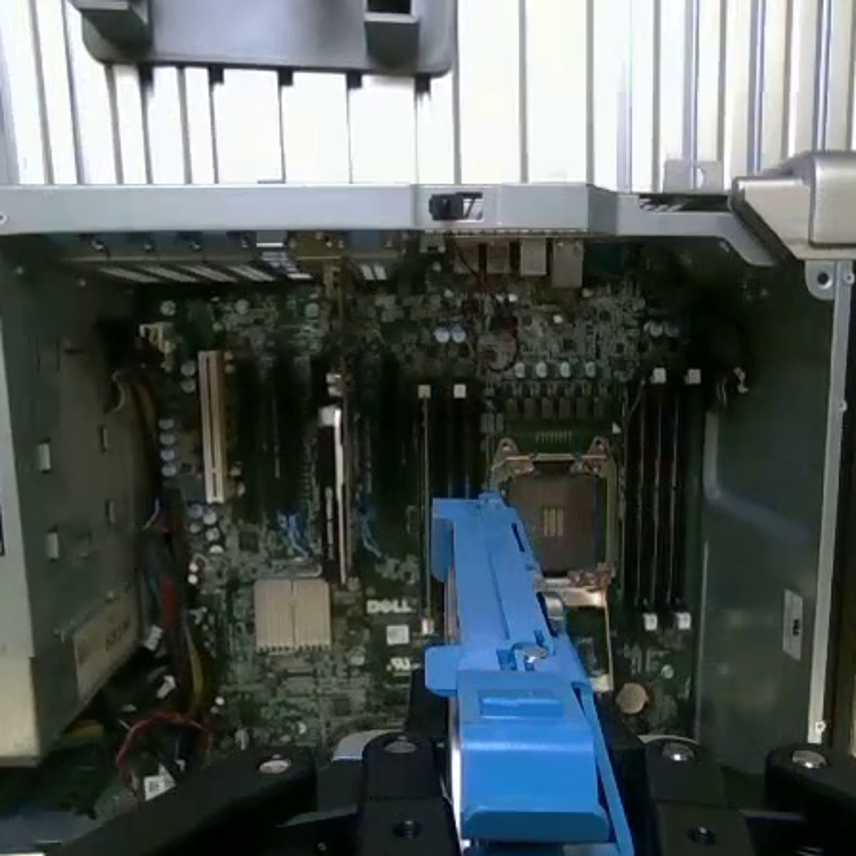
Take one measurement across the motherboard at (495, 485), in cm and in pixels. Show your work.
True span ≈ 32.7 cm
Edge pixels: (162, 498), (698, 478)
Span in the image = √((698 - 162)² + (498 - 478)²) = 536 px
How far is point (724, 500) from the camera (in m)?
0.45
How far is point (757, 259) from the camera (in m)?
0.31
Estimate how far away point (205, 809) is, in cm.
10.0
